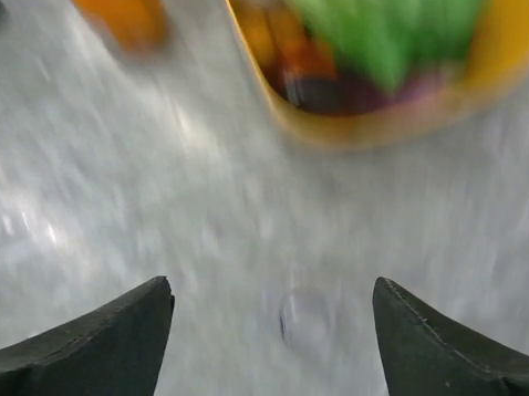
The yellow bowl near (505, 42) sideways from the fingers: how far?
The left/right gap between the gripper fingers and the yellow bowl near (505, 42) measures 163 millimeters right.
How far ahead of your fingertips is the yellow bowl near (505, 42), counting only the way the gripper faces?
Measured along the approach axis, the fingertips are short of the yellow bowl near (505, 42) by 228 millimeters.
